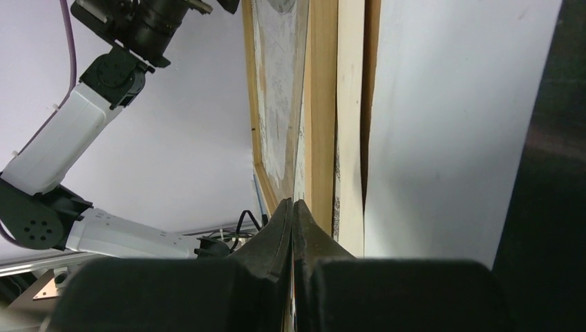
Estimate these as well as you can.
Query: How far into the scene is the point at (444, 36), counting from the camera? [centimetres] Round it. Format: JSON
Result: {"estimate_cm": 9}
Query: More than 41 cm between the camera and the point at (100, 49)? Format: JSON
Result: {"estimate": true}
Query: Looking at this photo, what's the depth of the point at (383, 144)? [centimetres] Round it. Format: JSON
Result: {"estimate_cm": 13}
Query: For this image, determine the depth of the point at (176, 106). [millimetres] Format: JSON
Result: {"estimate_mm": 650}
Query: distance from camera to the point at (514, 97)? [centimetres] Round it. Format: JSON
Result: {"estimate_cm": 7}
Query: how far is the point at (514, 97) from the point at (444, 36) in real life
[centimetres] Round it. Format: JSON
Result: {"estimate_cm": 3}
